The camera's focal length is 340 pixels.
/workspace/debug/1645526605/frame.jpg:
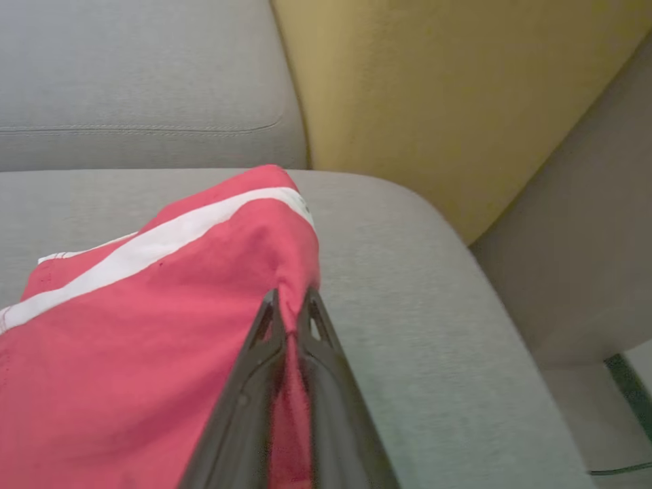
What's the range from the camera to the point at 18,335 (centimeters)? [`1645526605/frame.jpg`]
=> 15.2
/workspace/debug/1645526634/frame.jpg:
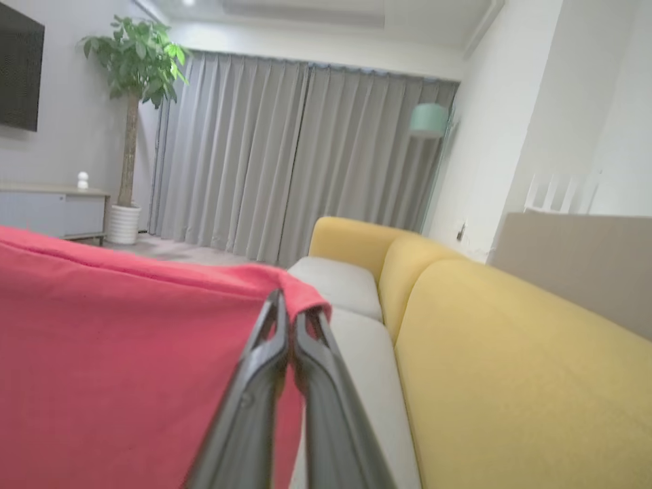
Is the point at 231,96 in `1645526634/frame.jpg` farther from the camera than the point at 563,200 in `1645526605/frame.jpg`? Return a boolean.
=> true
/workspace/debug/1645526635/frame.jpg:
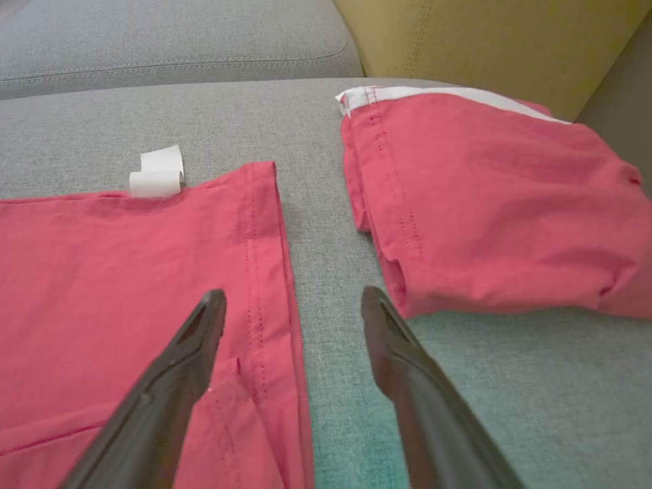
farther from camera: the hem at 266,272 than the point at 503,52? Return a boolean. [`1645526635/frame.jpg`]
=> false
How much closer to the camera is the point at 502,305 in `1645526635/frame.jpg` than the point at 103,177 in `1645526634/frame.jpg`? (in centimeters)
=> 278.2
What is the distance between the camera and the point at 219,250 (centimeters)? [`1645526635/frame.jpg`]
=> 15.7
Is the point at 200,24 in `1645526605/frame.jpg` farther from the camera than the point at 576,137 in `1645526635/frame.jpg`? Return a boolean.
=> true
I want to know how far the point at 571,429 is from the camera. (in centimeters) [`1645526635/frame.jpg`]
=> 13.5
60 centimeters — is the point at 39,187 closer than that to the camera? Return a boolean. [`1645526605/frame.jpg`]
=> true
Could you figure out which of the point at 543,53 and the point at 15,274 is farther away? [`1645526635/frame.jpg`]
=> point at 543,53
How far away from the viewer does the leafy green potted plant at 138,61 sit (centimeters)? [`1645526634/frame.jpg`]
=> 264.6
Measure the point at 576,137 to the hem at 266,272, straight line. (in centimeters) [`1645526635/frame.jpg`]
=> 20.2
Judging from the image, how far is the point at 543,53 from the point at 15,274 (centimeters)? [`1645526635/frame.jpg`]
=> 56.2
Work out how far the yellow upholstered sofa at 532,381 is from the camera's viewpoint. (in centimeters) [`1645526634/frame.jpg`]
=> 45.9
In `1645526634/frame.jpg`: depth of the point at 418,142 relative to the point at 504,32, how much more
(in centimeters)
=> 116.5
